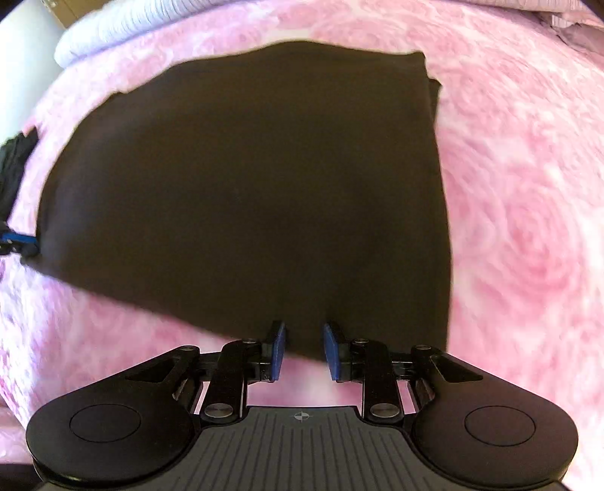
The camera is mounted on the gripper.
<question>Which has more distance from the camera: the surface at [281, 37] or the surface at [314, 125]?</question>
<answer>The farther one is the surface at [281, 37].</answer>
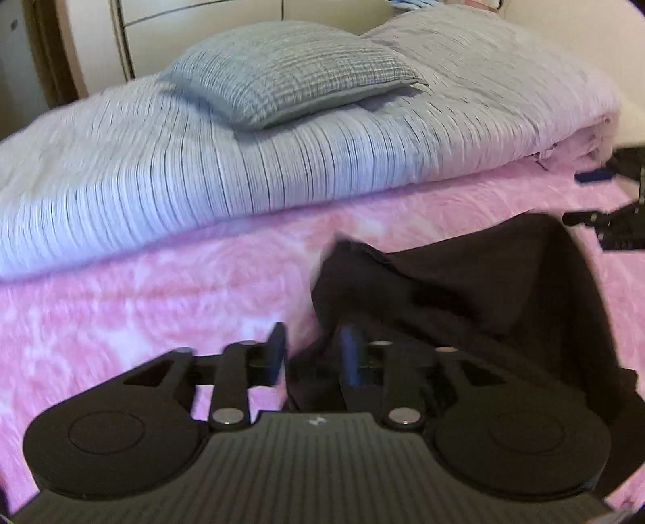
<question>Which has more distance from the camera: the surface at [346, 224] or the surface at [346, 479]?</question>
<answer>The farther one is the surface at [346, 224].</answer>
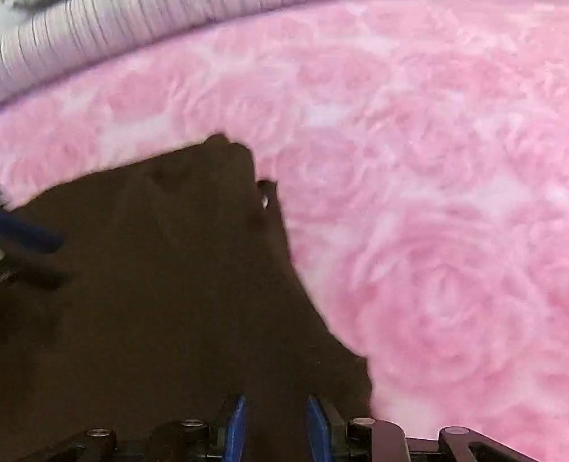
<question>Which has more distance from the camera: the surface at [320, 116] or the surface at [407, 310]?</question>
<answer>The farther one is the surface at [320, 116].</answer>
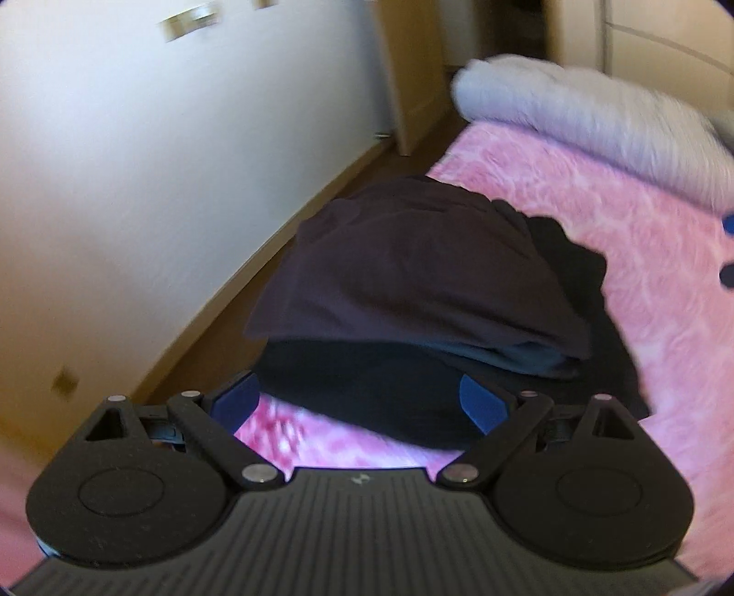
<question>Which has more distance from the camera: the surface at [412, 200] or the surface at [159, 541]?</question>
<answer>The farther one is the surface at [412, 200].</answer>
